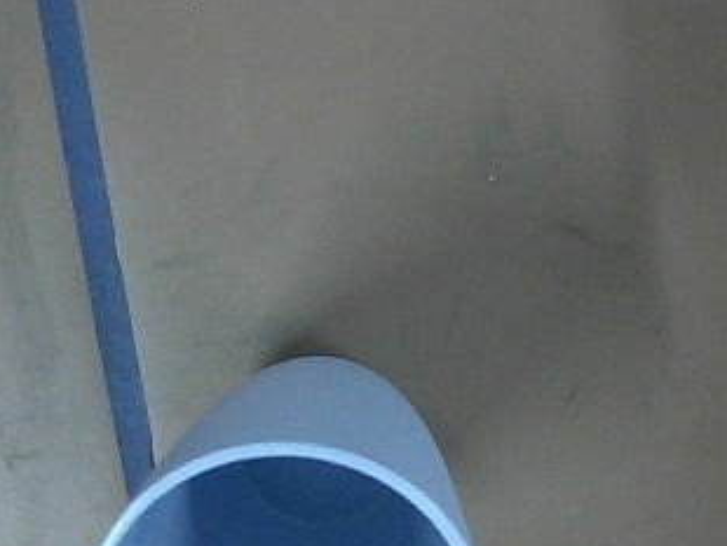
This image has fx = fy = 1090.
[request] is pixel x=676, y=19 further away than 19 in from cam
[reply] no
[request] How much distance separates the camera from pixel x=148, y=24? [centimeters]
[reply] 29.1
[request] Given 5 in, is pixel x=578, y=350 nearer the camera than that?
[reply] no
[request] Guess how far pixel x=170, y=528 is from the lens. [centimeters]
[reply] 26.3
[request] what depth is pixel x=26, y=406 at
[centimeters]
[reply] 31.3
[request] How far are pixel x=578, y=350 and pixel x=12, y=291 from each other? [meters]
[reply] 0.158
